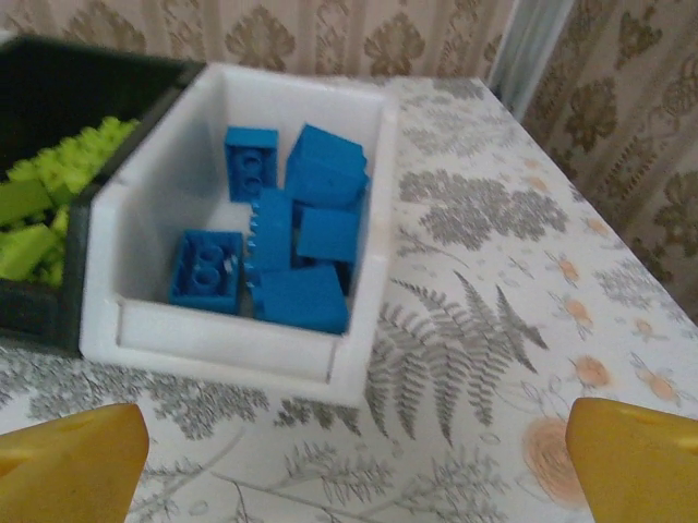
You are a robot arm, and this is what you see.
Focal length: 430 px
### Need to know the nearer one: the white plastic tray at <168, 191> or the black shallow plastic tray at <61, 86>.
the white plastic tray

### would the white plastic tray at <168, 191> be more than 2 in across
Yes.

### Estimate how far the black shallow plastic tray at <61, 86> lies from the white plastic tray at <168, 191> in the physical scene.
Somewhere around 139 mm.

